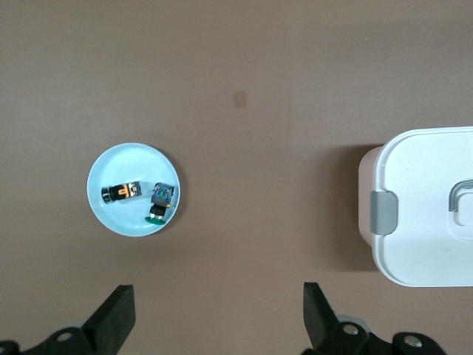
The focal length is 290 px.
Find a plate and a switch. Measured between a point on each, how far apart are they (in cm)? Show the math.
Plate: pixel (111, 166), depth ≈ 57.4 cm
Switch: pixel (122, 191), depth ≈ 55.5 cm
Offset in the image plane ≈ 5.8 cm
Depth offset = 57.4 − 55.5 = 1.9 cm
Total distance = √(offset in the image plane² + depth offset²) = √(5.8² + 1.9²) = 6.1 cm
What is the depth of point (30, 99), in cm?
56.6
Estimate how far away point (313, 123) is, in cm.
55.6
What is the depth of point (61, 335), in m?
0.10
